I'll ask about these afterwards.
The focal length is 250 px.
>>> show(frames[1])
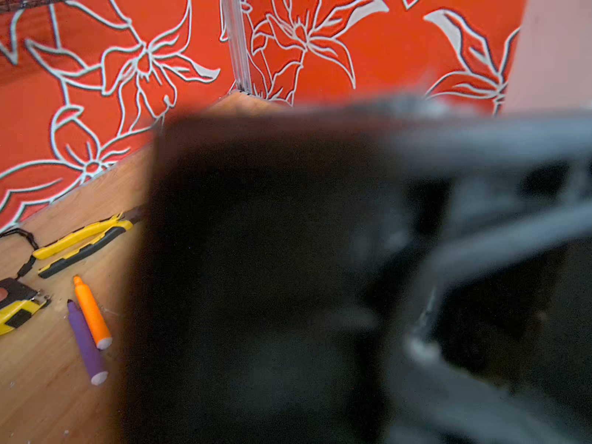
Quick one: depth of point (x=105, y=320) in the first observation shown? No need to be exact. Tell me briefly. 355 mm.
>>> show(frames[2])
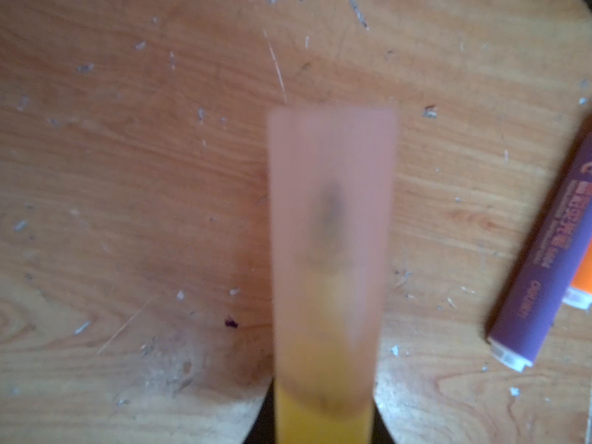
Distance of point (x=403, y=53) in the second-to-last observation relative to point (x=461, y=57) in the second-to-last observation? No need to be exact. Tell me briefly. I'd say 115 mm.
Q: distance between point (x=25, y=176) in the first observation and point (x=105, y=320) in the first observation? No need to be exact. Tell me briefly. Around 305 mm.
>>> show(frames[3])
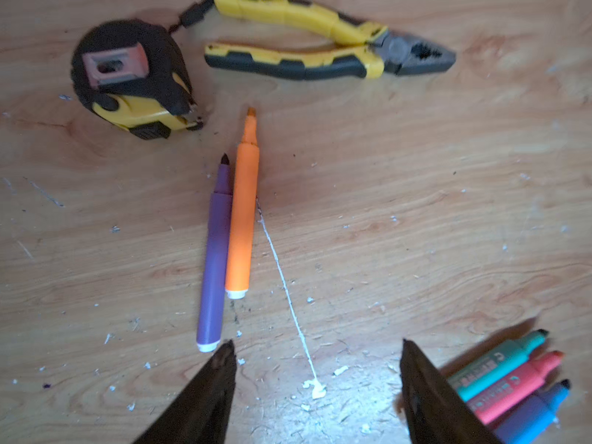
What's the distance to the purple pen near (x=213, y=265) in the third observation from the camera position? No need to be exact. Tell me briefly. I'd say 172 mm.
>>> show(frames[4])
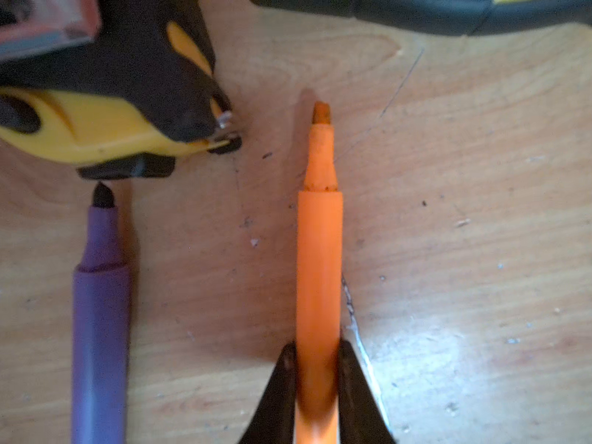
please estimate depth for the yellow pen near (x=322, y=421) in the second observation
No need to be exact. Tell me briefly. About 67 mm.
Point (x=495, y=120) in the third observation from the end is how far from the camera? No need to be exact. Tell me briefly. The camera is 97 mm from point (x=495, y=120) in the third observation from the end.
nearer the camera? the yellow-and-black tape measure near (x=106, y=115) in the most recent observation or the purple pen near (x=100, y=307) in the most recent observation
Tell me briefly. Looks like the yellow-and-black tape measure.
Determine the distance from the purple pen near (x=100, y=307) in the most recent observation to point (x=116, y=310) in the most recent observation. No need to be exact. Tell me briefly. About 5 mm, straight-line.
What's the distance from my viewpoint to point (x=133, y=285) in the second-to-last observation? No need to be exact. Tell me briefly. I'd say 185 mm.
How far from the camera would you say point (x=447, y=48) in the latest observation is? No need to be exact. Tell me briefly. Somewhere near 79 mm.
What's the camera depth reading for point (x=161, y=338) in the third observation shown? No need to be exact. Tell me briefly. 185 mm or so.
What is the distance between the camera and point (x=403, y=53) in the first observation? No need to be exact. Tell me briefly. About 518 mm.
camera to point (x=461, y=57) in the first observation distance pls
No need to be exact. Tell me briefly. Looks like 468 mm.
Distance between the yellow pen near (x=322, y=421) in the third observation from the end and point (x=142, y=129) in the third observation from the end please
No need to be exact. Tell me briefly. Approximately 101 mm.
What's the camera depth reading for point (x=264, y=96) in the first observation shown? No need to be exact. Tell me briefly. The depth is 797 mm.
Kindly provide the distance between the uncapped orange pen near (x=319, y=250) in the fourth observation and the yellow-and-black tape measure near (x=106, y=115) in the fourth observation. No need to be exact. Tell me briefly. Around 64 mm, point to point.
